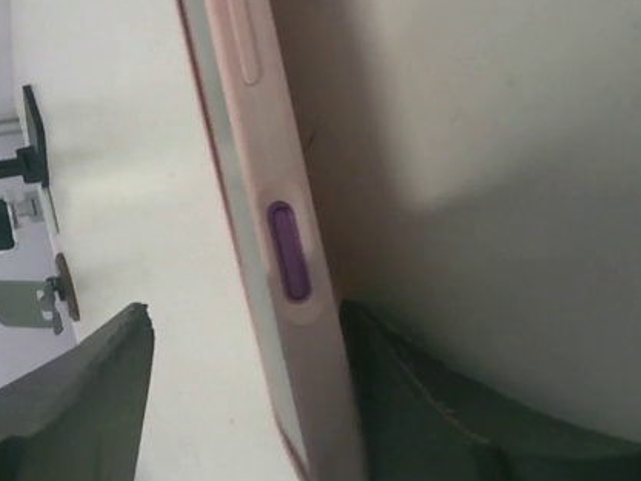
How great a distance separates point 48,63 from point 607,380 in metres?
0.51

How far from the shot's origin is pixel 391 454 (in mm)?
102

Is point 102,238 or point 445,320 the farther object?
point 102,238

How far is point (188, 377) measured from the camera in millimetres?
314

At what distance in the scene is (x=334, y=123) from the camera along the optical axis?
0.462ft

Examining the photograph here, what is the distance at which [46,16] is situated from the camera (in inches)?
17.88

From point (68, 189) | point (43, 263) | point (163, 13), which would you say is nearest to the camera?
point (163, 13)

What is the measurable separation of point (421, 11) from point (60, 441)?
3.62 inches

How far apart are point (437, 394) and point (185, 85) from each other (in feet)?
0.55

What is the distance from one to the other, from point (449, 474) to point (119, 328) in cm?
7.5

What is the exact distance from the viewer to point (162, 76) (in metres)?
0.24

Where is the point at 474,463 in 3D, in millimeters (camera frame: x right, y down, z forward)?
(16, 23, 64)

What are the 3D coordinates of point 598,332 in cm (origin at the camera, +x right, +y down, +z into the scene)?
(4.1, 1.4, 9.4)

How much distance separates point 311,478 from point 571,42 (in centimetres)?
8.6

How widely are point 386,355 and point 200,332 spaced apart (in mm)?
181

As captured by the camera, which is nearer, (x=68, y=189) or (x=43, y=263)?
(x=68, y=189)

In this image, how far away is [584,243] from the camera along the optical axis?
0.09 meters

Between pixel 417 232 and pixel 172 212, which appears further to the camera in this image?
pixel 172 212

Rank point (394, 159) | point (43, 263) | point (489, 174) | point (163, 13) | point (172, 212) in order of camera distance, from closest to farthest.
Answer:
point (489, 174) < point (394, 159) < point (163, 13) < point (172, 212) < point (43, 263)

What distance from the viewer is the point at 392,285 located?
0.14 meters

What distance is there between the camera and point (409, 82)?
116 millimetres

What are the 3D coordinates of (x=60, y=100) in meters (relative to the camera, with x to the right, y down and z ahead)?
(-0.216, -0.117, 0.478)

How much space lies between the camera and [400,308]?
0.13 metres
